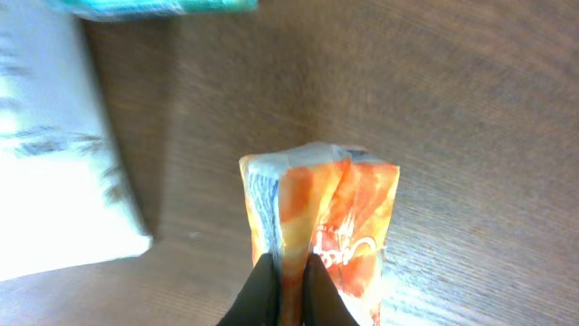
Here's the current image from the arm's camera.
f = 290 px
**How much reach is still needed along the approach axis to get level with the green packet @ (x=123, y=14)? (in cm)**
about 5.8 cm

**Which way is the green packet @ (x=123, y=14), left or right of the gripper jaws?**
left

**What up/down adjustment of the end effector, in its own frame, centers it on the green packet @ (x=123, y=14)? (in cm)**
up 7.7 cm

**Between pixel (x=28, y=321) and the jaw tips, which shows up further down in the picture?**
pixel (x=28, y=321)

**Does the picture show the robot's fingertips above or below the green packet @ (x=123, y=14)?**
below

